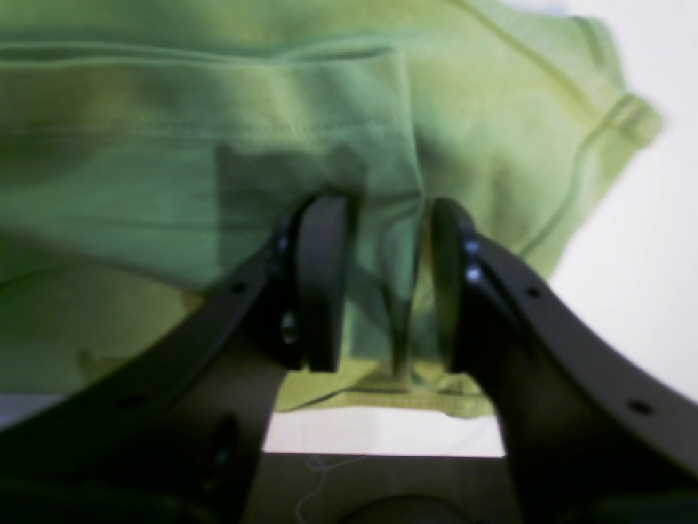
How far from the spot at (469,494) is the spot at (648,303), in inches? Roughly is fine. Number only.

6

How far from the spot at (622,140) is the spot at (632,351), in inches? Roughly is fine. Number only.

5

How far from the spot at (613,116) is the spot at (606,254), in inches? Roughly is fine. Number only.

3

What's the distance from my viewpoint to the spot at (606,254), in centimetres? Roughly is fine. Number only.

17

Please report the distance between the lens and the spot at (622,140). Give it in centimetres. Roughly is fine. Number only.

13

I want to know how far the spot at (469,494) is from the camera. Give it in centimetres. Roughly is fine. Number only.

22

